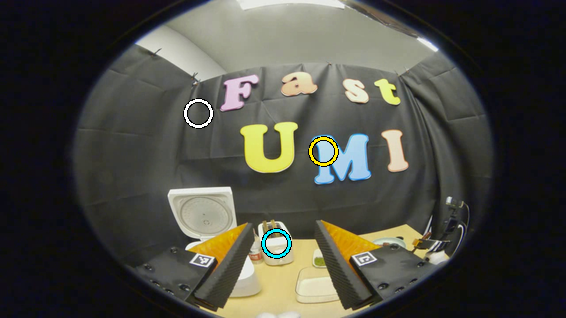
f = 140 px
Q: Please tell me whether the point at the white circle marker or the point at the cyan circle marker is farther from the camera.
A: The point at the white circle marker.
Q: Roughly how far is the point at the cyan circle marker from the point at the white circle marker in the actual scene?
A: 44.1 inches.
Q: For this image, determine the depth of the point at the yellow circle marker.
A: 31.5 inches.
